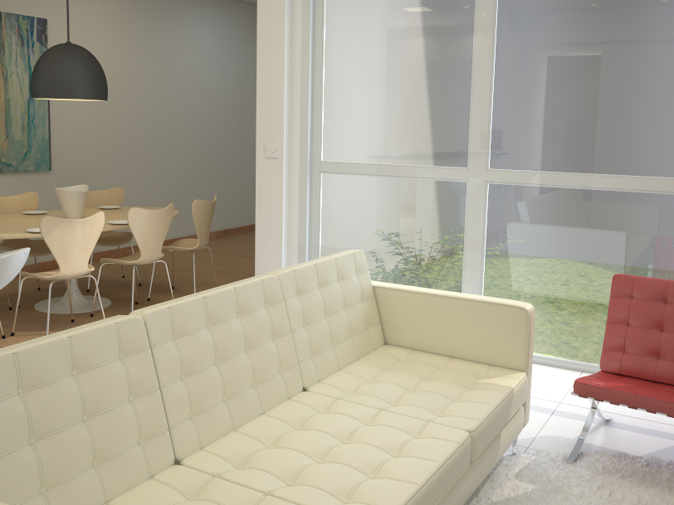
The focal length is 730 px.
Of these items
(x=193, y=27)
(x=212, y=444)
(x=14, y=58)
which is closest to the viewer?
(x=212, y=444)

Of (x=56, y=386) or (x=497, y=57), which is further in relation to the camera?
(x=497, y=57)

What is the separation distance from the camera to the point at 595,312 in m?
4.71

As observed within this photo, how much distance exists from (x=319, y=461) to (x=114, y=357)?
0.76 metres

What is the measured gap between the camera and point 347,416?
9.28 feet

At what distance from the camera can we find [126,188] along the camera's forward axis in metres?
8.38

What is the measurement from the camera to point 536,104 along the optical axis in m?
4.70

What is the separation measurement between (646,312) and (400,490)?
6.59ft

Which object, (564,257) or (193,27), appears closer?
(564,257)

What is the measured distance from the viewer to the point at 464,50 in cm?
488

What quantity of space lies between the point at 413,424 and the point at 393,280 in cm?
265

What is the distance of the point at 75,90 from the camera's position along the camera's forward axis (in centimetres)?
566

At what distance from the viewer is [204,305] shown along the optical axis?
2637mm

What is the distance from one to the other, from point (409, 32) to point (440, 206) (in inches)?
48.2

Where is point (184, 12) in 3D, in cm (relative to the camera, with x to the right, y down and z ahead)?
(-187, -295, 889)

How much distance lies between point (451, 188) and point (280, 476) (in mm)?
3097

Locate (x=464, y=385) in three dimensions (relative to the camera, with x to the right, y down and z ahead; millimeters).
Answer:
(557, 580, 3244)

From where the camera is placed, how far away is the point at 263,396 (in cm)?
283

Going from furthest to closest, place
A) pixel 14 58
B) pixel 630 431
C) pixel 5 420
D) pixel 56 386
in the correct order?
pixel 14 58
pixel 630 431
pixel 56 386
pixel 5 420

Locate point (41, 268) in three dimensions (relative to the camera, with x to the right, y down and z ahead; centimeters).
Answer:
(-301, 16, 746)

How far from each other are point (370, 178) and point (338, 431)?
293cm

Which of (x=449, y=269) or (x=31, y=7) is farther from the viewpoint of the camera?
(x=31, y=7)

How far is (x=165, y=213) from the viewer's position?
578 centimetres
